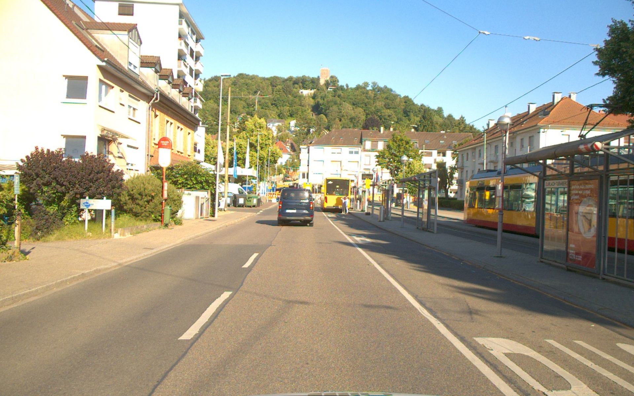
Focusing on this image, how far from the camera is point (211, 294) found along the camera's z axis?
8537 mm

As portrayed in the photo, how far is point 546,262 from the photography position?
1297 centimetres

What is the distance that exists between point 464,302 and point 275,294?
2925mm

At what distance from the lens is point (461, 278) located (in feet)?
35.4

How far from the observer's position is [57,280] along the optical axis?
9315mm

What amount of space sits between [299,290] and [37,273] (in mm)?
4909

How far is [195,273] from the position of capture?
1088cm

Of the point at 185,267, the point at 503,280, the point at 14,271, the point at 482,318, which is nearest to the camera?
the point at 482,318

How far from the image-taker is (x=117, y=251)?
14.4 meters

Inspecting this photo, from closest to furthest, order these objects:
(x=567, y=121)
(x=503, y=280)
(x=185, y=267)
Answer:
(x=503, y=280)
(x=185, y=267)
(x=567, y=121)

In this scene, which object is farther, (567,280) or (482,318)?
(567,280)

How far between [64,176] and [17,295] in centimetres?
1125

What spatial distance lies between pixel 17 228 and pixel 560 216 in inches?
480

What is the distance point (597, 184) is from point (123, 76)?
80.7 feet

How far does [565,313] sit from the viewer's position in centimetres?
764

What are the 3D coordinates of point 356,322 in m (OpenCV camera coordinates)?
(0.43, 1.53, 6.72)

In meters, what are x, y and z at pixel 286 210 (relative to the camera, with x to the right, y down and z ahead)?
(-1.86, 0.76, 27.74)

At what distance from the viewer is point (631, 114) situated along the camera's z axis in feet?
80.4

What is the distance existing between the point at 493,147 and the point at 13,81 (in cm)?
6650

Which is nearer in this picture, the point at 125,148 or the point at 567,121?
the point at 125,148

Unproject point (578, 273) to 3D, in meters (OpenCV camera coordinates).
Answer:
(5.38, 1.57, 11.18)

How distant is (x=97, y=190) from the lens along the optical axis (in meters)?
18.4

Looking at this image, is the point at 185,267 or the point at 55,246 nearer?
the point at 185,267
